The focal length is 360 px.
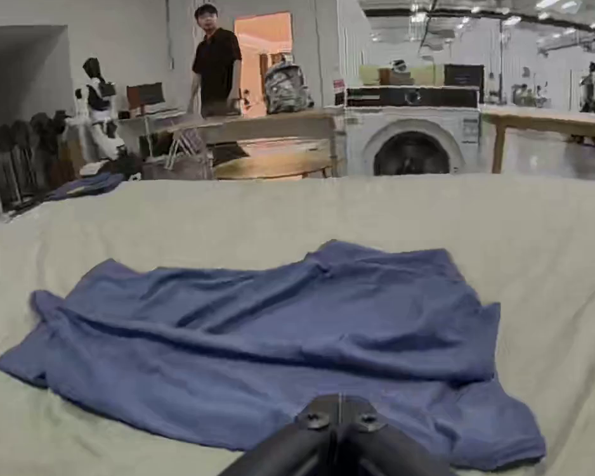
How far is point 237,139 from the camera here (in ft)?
6.015

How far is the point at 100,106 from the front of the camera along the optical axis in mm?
3555

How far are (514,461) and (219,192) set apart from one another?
38.40 inches

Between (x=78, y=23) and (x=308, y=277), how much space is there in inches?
231.18

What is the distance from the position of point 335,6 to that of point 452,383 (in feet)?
22.069

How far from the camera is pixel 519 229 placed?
0.609 m

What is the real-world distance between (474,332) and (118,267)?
0.574m

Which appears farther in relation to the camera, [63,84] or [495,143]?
[63,84]

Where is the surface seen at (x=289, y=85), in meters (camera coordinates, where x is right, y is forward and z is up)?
(-0.053, 1.766, 0.786)

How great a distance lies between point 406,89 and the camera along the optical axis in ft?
4.622

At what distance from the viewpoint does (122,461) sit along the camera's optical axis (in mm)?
268

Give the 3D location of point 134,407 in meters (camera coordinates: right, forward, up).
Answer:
(-0.174, 0.328, -0.174)

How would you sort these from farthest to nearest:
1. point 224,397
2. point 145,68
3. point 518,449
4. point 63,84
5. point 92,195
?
1. point 145,68
2. point 63,84
3. point 92,195
4. point 224,397
5. point 518,449

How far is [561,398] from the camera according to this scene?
26.0 cm

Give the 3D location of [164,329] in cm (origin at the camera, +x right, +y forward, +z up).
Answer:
(-16.9, 42.9, -11.4)

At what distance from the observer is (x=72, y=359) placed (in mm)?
394

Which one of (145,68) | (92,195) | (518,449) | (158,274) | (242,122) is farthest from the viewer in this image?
(145,68)

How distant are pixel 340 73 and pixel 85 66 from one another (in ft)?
14.463

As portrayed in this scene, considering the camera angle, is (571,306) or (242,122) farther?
(242,122)

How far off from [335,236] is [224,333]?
309mm

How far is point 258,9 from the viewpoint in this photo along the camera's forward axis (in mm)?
5853

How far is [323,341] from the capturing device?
14.97 inches
